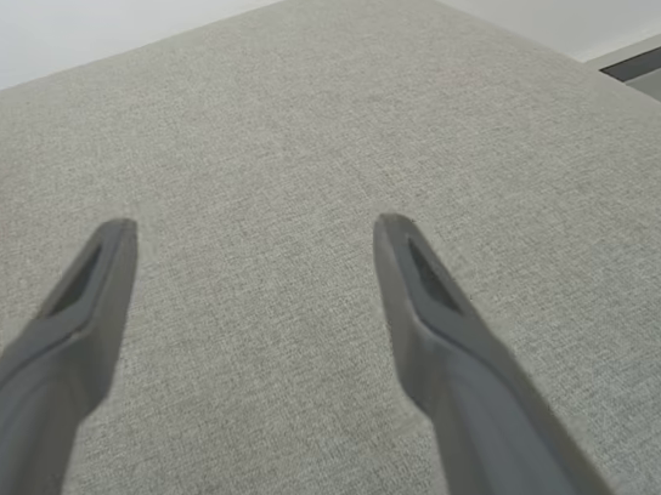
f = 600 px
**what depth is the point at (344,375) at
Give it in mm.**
210

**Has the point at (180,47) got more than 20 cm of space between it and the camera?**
Yes.

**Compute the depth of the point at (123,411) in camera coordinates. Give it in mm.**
205

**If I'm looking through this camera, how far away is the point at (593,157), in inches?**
11

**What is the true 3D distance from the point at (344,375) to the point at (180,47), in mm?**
339

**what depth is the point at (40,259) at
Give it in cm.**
26

